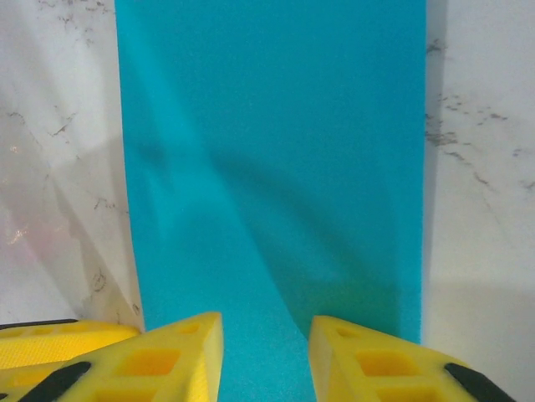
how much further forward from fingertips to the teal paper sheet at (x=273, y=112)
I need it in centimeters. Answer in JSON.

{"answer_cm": 2.1}

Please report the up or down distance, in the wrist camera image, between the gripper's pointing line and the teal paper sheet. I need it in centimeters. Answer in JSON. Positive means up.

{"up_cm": 5.7}

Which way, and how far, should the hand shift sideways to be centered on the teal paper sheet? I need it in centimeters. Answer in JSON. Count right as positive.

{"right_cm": 0.1}

